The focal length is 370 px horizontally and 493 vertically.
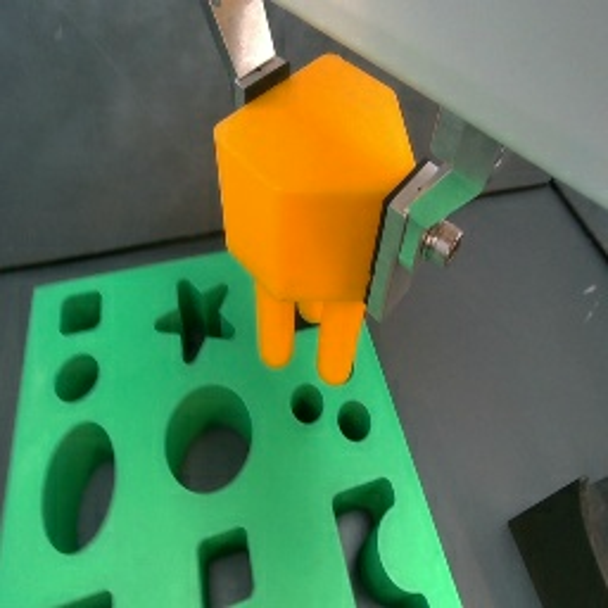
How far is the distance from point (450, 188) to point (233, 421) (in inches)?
8.42

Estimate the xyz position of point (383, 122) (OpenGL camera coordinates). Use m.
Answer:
(0.030, 0.049, -0.130)

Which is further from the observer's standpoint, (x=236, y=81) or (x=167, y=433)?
(x=167, y=433)

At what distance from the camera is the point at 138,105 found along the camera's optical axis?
0.331 metres

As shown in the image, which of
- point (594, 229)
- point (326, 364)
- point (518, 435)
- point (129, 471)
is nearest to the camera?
point (326, 364)

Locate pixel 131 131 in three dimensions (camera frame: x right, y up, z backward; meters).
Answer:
(-0.149, 0.118, -0.333)

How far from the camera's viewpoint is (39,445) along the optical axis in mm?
216

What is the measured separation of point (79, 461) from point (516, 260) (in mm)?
424

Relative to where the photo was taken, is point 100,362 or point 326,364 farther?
point 100,362

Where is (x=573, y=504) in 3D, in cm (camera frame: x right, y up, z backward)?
(16.2, -8.7, -21.6)

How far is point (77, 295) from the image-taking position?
26.8 centimetres

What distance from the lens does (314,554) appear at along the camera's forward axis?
0.204 metres

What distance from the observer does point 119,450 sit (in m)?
0.220

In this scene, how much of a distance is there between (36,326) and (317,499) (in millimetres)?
207

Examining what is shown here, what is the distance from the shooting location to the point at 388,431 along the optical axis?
241 mm

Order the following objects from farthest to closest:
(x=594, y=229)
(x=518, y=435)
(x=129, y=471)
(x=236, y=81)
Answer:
(x=594, y=229) > (x=518, y=435) > (x=129, y=471) > (x=236, y=81)

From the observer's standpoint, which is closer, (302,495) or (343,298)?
(343,298)

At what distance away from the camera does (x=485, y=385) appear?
0.321 metres

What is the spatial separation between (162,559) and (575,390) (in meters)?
0.348

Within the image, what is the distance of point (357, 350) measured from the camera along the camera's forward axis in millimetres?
267

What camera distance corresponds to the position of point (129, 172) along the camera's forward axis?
1.108ft

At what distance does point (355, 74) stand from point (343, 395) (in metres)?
0.155

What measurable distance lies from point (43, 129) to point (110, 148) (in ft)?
0.173
